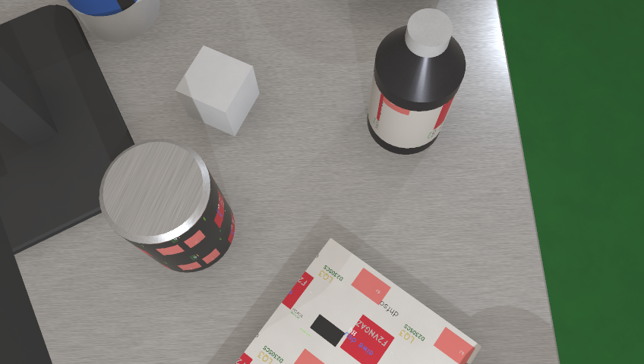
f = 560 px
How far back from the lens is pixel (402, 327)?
The distance between the lens and pixel (402, 327) is 43.0 cm.
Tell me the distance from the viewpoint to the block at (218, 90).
From the viewpoint of this photo, the block at (218, 90) is 46.6 cm away.
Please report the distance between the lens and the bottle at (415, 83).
In this image, the depth of the bottle at (415, 83) is roughly 39.5 cm.
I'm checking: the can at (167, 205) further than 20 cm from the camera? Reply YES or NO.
YES
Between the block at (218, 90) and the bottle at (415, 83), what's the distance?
The direct distance between the block at (218, 90) and the bottle at (415, 83) works out to 16.6 cm.
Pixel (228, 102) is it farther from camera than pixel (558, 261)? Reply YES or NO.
NO
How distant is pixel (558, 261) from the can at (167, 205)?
The distance from the can at (167, 205) to pixel (558, 261) is 91.5 cm.
